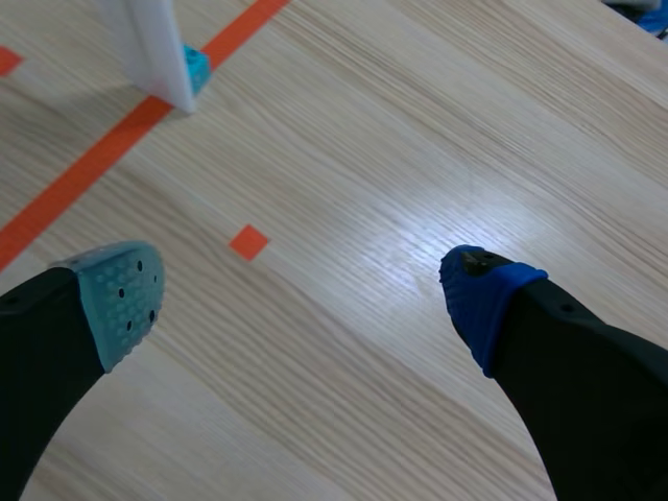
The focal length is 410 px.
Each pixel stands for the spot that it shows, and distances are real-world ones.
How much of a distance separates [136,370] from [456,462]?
209mm

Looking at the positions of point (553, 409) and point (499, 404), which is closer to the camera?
point (553, 409)

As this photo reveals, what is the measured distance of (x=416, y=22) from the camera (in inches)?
14.15

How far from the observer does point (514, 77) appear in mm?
360

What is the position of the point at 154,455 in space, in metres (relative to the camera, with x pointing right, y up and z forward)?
(-0.107, -0.120, 0.233)

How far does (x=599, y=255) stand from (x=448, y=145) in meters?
0.149

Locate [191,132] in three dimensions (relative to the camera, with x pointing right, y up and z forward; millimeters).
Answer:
(-108, 84, 294)

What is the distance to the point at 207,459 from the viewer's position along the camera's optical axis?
0.778 feet

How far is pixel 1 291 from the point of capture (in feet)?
0.800

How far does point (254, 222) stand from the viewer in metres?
0.283

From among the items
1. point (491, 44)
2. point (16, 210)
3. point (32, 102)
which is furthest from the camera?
point (491, 44)

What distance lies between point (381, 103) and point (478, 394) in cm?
23.0

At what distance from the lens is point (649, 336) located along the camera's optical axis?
307mm

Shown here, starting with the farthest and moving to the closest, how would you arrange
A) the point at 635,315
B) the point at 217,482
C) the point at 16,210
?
the point at 635,315 → the point at 16,210 → the point at 217,482

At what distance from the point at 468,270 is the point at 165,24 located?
0.227m

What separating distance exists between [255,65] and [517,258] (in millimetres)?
252

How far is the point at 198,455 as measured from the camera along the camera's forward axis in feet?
0.778

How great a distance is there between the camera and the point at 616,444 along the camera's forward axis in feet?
0.217

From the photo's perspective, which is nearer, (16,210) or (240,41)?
(16,210)

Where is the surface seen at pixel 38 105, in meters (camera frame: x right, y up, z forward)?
(-0.210, 0.099, 0.280)

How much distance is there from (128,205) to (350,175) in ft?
0.508

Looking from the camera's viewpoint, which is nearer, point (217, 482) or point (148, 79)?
point (217, 482)

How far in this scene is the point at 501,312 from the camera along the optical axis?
95 mm
